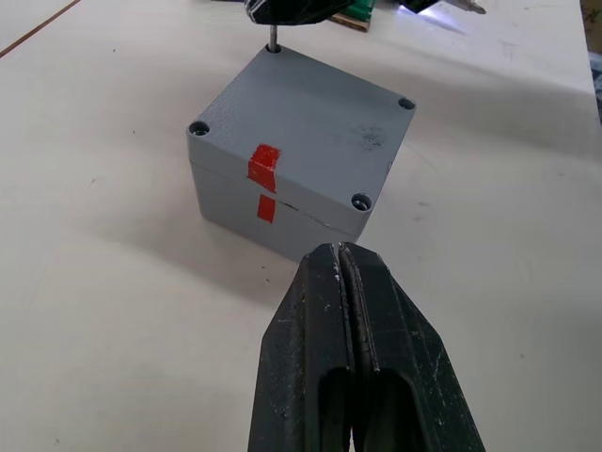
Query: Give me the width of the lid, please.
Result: Approx. 73 mm.
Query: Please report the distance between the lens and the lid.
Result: Approx. 150 mm.
